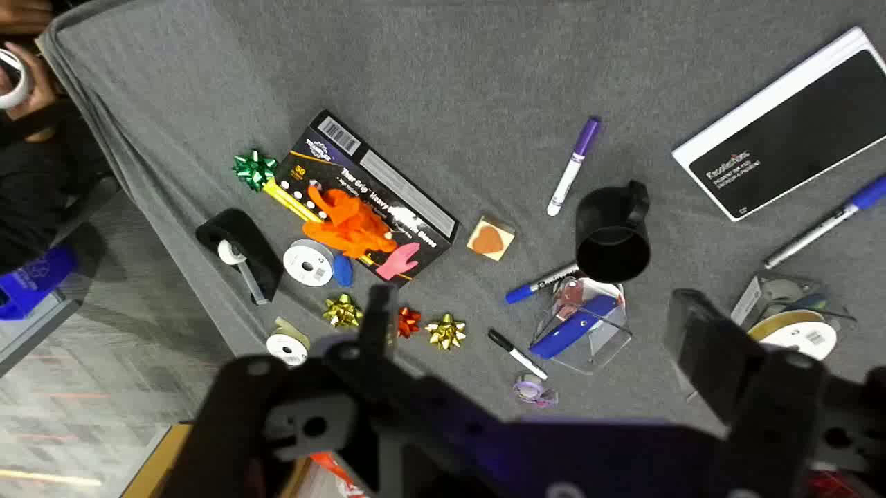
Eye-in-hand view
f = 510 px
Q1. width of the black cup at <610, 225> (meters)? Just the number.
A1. 0.080

